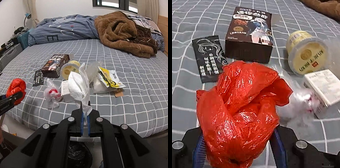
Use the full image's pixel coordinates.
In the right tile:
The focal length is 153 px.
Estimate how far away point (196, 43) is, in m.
0.31
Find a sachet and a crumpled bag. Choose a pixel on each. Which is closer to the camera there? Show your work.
Sachet: pixel (209, 59), depth ≈ 29.2 cm
Crumpled bag: pixel (238, 121), depth ≈ 9.1 cm
Depths: 9.1 < 29.2
Answer: crumpled bag
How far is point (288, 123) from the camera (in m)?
0.21
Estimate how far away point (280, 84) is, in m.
0.12
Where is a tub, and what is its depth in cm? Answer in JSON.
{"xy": [307, 56], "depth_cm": 26.5}
